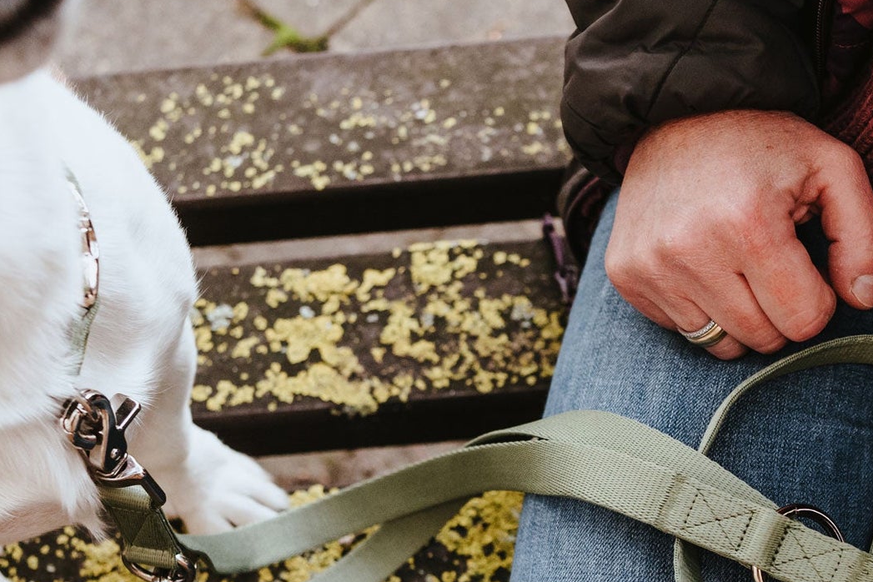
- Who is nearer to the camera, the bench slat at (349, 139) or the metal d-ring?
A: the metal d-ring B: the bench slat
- A
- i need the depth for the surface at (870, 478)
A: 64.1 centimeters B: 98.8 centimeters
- A
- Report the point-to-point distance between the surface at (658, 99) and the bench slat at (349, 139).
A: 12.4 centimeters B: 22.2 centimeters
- B
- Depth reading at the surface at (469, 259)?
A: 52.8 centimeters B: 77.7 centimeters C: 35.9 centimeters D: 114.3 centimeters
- B
